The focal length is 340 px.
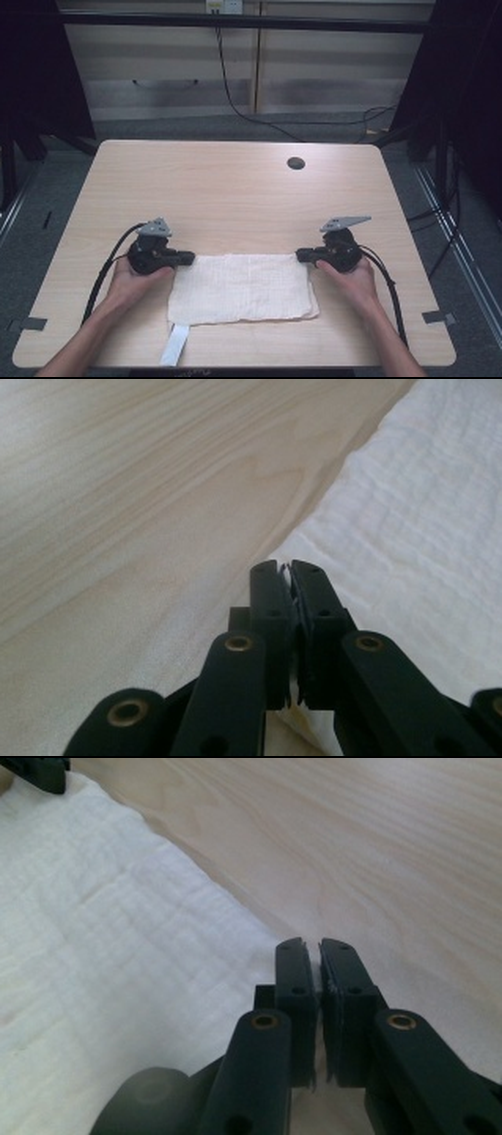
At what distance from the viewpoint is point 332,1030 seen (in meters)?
0.080

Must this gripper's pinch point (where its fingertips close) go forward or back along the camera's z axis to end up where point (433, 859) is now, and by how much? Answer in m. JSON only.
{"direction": "forward", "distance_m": 0.022}

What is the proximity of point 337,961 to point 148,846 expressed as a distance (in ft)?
0.458

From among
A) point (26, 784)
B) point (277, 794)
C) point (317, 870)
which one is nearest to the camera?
point (317, 870)

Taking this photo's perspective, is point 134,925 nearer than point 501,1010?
No

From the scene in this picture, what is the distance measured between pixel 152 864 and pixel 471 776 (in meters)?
0.160

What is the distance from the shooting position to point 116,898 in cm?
17.5

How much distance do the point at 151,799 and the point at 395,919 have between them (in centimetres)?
17.0

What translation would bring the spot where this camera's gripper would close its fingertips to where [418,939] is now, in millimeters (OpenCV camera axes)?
(42, -11, 8)

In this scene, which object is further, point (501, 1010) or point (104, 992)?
point (104, 992)

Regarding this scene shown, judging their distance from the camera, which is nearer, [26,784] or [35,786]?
[35,786]

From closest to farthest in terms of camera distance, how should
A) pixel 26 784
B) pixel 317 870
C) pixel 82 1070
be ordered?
pixel 82 1070, pixel 317 870, pixel 26 784

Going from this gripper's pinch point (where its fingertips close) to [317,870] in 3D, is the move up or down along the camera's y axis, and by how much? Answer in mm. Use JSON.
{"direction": "up", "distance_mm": 42}

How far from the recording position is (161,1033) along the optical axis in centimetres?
11.4

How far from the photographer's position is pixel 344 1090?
0.283ft

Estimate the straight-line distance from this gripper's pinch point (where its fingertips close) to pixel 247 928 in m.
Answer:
0.033

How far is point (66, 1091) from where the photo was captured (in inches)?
4.60

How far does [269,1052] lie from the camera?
0.061 m

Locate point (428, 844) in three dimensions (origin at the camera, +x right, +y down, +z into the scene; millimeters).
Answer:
(75, -43, 138)

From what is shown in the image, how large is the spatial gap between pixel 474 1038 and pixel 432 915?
4.6cm

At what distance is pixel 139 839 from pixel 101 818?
1.64 inches

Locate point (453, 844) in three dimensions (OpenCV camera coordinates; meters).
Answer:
(0.084, -0.042, 0.134)

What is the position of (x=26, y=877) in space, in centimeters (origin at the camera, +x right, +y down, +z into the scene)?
(-13.3, -4.1, 21.4)

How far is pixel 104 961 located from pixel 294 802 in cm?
12.1

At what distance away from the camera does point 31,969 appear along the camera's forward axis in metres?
0.172

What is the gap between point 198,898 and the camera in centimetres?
15.5

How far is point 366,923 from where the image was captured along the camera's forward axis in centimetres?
12.8
